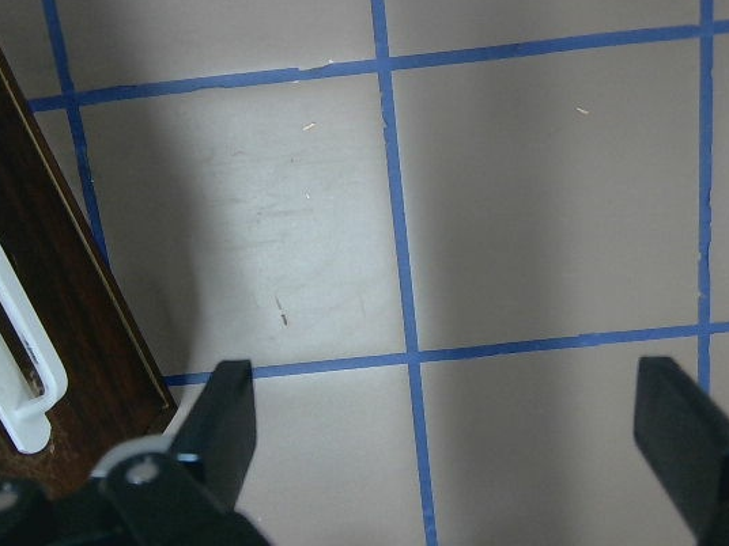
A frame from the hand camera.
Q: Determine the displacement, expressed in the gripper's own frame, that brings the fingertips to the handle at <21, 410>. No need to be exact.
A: It's 0.22 metres to the left, 0.11 metres down and 0.17 metres forward.
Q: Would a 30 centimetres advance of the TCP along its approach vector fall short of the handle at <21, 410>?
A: no
